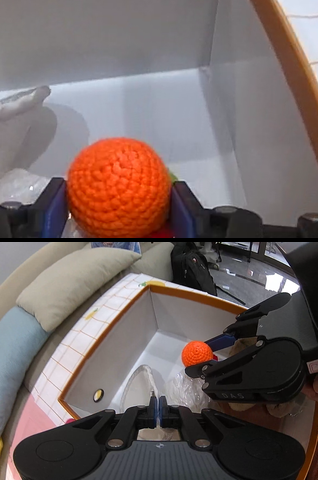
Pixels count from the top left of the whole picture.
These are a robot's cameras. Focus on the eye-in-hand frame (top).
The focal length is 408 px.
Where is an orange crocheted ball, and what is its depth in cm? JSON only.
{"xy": [119, 189], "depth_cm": 12.7}
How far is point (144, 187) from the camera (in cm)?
12.8
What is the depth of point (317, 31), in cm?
28.5
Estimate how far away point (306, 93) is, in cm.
13.0
